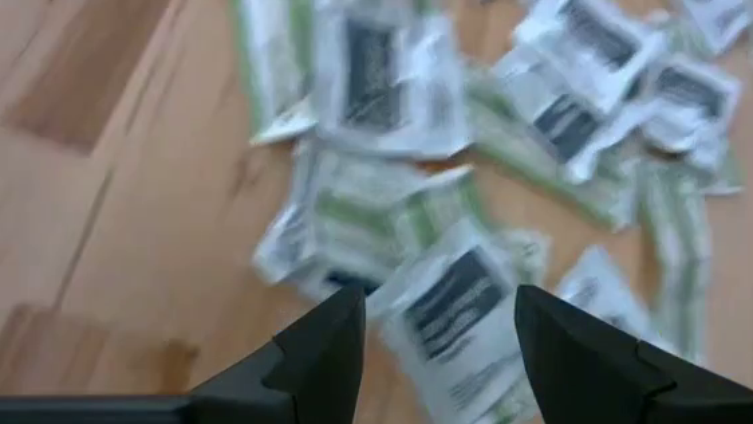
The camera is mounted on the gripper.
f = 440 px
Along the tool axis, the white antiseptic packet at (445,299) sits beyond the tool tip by 24 mm.
